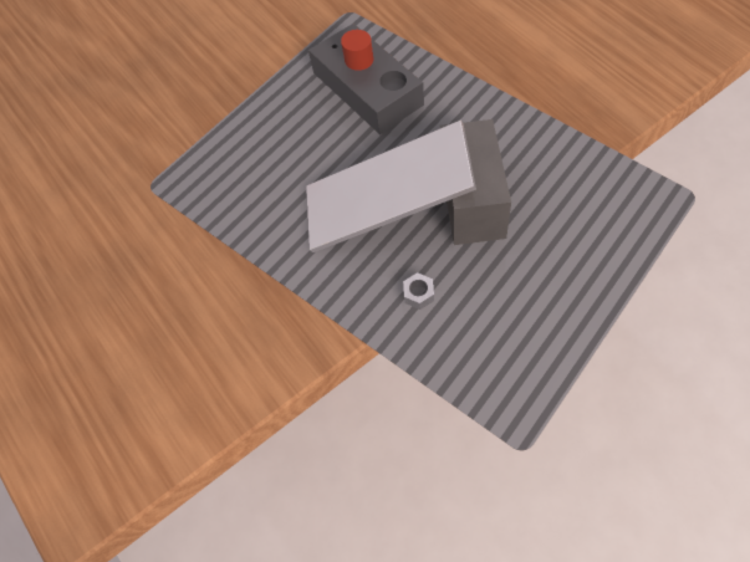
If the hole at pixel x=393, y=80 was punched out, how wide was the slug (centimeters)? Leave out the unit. 2.0
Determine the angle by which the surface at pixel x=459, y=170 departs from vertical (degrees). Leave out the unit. 65
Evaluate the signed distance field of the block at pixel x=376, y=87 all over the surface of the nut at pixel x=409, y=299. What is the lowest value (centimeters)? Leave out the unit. 12.8
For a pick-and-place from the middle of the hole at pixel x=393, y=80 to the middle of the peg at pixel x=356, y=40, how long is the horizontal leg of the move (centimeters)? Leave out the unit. 3.4
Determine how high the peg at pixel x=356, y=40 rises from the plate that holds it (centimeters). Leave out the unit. 1.9
